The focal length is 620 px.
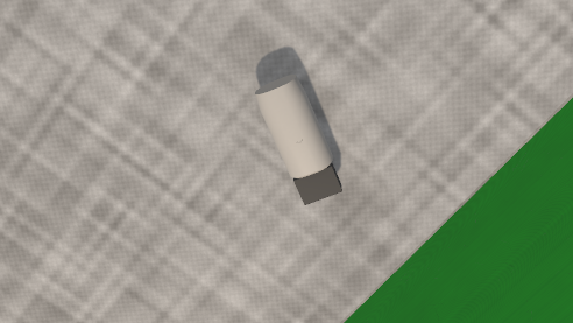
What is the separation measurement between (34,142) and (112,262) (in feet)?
0.170

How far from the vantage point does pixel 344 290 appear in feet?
0.753

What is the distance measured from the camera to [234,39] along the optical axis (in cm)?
19.6

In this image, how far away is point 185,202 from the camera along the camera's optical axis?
0.716 ft

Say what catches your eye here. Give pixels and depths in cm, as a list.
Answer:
- plug (298, 138): 19.5 cm

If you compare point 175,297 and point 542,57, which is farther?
point 175,297

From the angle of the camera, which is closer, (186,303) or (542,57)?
(542,57)

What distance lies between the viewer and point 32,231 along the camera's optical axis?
22.4cm

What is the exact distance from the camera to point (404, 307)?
29.67 inches

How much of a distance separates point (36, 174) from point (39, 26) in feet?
0.171

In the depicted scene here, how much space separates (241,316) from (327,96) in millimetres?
91

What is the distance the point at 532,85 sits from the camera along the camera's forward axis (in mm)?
199

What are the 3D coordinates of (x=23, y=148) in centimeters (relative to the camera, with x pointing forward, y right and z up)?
(21.3, -9.1, 0.4)

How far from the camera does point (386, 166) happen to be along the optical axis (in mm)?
211

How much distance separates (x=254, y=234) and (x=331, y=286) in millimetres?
35

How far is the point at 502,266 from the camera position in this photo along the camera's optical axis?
0.645 m

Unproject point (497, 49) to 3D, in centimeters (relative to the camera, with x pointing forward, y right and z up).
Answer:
(19.5, 6.7, 3.5)
